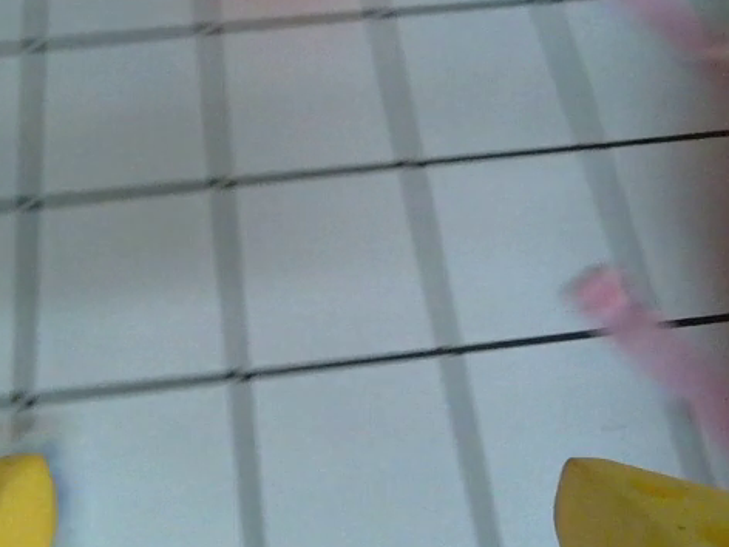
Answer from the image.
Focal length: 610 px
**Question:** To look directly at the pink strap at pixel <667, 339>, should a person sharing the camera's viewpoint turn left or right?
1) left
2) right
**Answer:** 2

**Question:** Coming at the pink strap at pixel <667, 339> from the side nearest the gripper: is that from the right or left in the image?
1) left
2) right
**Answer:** 1

